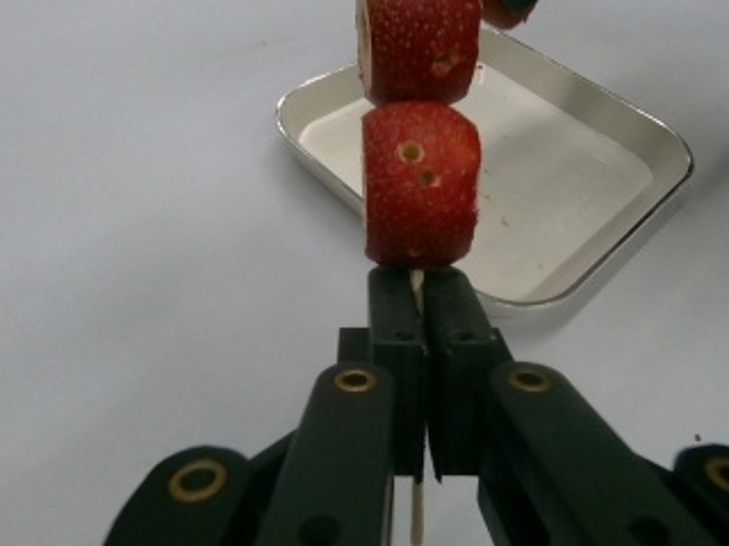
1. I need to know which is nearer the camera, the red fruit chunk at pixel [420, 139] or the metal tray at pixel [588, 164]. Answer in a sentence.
Looking at the red fruit chunk at pixel [420, 139] and the metal tray at pixel [588, 164], the camera sits closer to the red fruit chunk.
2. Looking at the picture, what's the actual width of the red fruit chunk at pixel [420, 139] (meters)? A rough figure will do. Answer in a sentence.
To fit around the red fruit chunk at pixel [420, 139], the fingers should spread 0.02 meters.
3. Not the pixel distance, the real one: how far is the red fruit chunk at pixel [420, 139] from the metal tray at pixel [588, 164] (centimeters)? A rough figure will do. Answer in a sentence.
The distance separating the red fruit chunk at pixel [420, 139] and the metal tray at pixel [588, 164] is roughly 18 centimeters.
